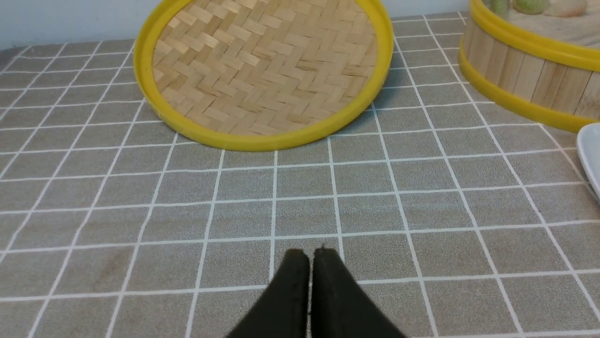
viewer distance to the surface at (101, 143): 38.5 cm
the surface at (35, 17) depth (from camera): 54.7 cm
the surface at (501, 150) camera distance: 35.9 cm
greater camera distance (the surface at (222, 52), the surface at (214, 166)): The surface at (222, 52)
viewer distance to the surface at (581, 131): 32.9 cm
